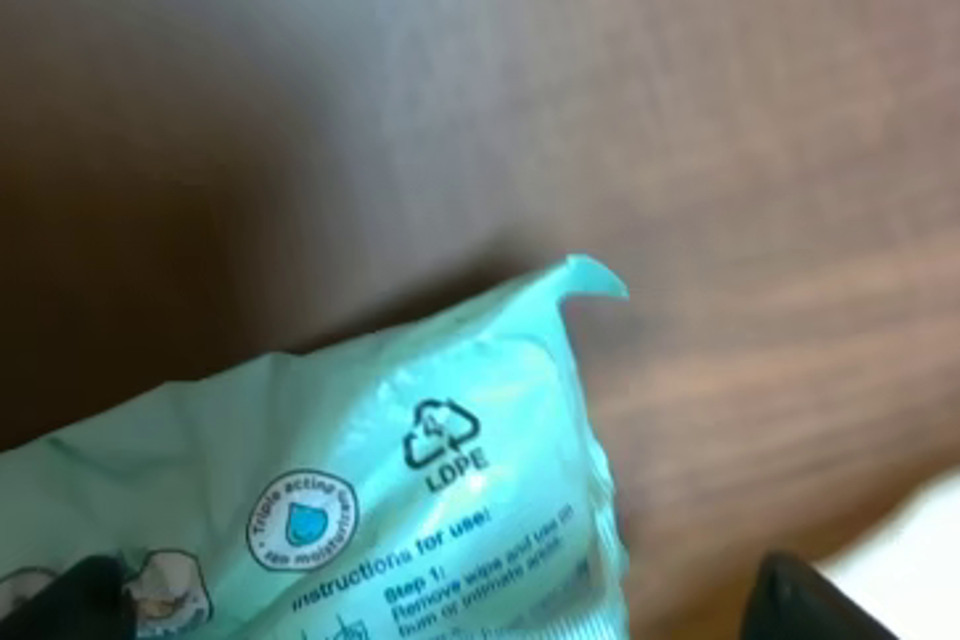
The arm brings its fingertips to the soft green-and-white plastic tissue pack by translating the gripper 0.003 m to the left, 0.012 m up and 0.004 m forward.
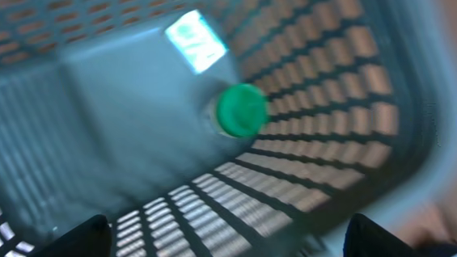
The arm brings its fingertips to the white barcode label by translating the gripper 0.030 m to the left, 0.038 m up and 0.348 m forward.
